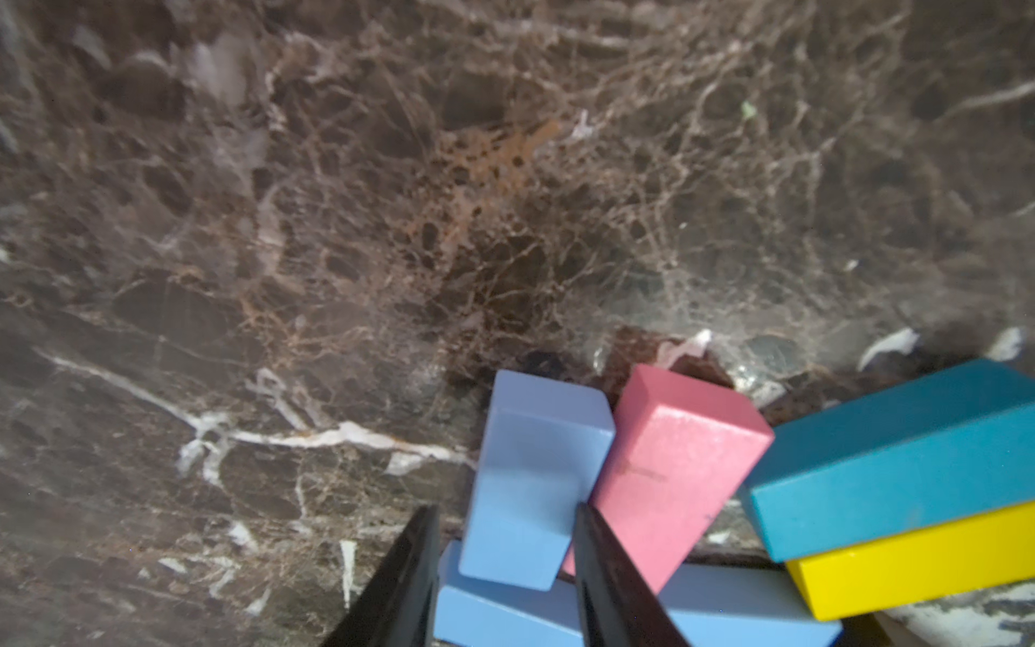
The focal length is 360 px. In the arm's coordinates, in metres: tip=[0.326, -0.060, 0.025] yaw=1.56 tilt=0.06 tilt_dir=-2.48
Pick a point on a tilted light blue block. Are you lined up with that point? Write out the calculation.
Tilted light blue block: pixel (532, 476)
Where the gripper would land: (507, 522)
Gap right in the image ≈ 0.007 m
Gap up in the image ≈ 0.016 m
Image right, in the arm's axes = (cos(yaw), sin(yaw)) = (cos(1.56), sin(1.56)) = (0.011, 1.000)
Image up, in the arm's axes = (-sin(yaw), cos(yaw)) = (-1.000, 0.011)
Move = gap right * image right + gap up * image up = 0.007 * (0.011, 1.000) + 0.016 * (-1.000, 0.011) = (-0.016, 0.007) m
Goal = tip + move = (0.326, -0.060) + (-0.016, 0.007) = (0.310, -0.053) m
Length of the move = sqrt((-0.016)^2 + 0.007^2) = 0.017 m
Lined up (within 0.02 m)? 0.017 < 0.02, so yes
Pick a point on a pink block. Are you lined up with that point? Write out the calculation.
Pink block: pixel (678, 466)
Where the gripper would land: (507, 522)
Gap right in the image ≈ 0.041 m
Gap up in the image ≈ 0.021 m
Image right, in the arm's axes = (cos(yaw), sin(yaw)) = (cos(1.56), sin(1.56)) = (0.011, 1.000)
Image up, in the arm's axes = (-sin(yaw), cos(yaw)) = (-1.000, 0.011)
Move = gap right * image right + gap up * image up = 0.041 * (0.011, 1.000) + 0.021 * (-1.000, 0.011) = (-0.021, 0.041) m
Goal = tip + move = (0.326, -0.060) + (-0.021, 0.041) = (0.305, -0.019) m
Length of the move = sqrt((-0.021)^2 + 0.041^2) = 0.046 m
Lined up (within 0.02 m)? 0.046 >= 0.02, so no
